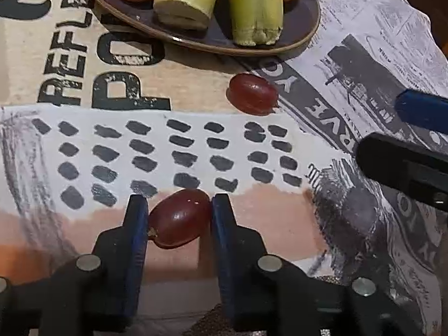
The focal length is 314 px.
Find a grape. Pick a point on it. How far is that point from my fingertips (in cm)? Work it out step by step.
Where the fingertips would meet: at (181, 205), depth ~ 13.1 cm
Grape: at (179, 218), depth ~ 11.7 cm
Ahead = object depth - fingertip depth = 11.7 - 13.1 = -1.4 cm
Right of the fingertips ~ -0.1 cm
Down from the fingertips ~ 0.2 cm
Distance = sqrt(ahead**2 + right**2 + down**2) = sqrt((-1.4)**2 + (-0.1)**2 + 0.2**2) = 1.4 cm
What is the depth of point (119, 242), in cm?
8.9
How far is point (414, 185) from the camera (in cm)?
8.1
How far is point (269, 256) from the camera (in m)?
0.080
